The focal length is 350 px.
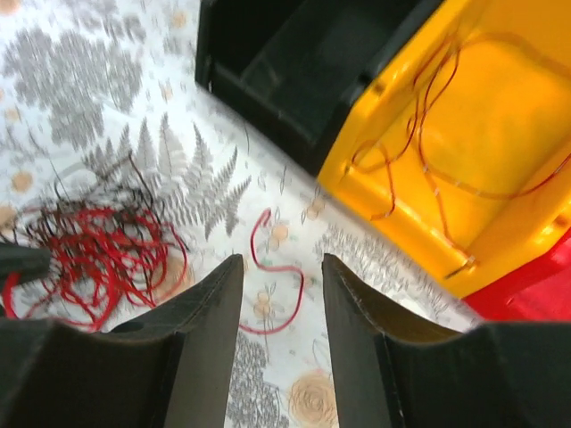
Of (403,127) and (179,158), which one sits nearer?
(403,127)

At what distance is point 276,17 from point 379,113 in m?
0.132

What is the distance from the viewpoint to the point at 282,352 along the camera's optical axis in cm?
26.3

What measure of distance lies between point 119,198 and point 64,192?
5.6 cm

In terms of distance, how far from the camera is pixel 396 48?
0.620ft

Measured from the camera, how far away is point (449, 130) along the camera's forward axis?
25.3 cm

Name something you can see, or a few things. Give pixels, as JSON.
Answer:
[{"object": "loose strand", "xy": [281, 268]}]

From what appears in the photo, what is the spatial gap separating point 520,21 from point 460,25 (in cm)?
5.5

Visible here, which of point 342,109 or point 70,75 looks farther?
point 70,75

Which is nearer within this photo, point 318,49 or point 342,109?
point 342,109

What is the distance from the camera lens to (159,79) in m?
0.304

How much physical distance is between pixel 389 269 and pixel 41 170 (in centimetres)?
31.6

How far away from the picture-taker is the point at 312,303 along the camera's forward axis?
0.263m

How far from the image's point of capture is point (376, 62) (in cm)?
19.0

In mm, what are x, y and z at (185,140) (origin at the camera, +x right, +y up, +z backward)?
(-85, 65, -294)

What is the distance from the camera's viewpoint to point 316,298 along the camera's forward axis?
0.263 m

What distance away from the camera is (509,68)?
0.819 ft

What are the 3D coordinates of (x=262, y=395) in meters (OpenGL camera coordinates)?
(-0.017, -0.134, -0.263)
